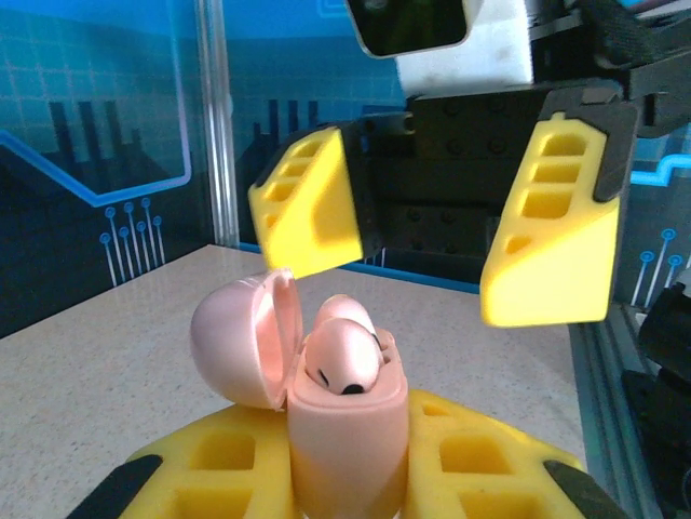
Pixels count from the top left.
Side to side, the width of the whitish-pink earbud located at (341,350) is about 13 millimeters.
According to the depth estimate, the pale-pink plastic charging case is 61 millimeters from the camera.
